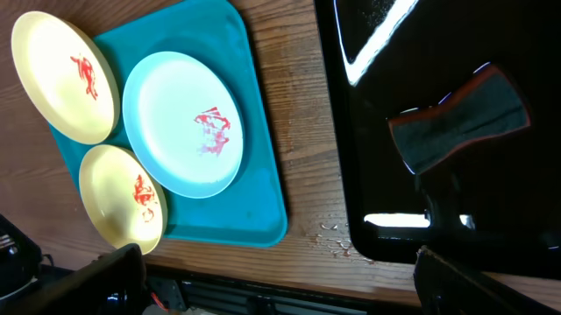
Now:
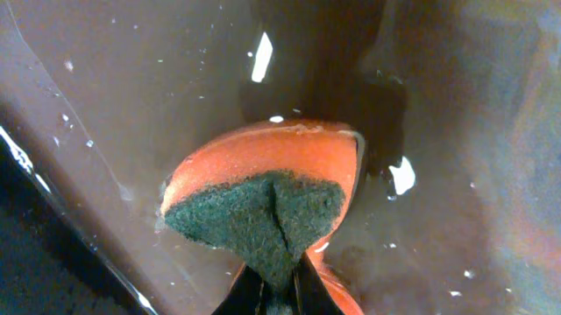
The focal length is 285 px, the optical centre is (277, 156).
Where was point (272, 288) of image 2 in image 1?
on the gripper
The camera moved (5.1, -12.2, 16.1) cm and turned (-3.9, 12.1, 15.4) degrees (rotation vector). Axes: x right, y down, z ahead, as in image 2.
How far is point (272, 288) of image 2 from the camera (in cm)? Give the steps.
Match in image 1: it moves with the camera, so can't triangulate
Depth ≈ 6.6 cm
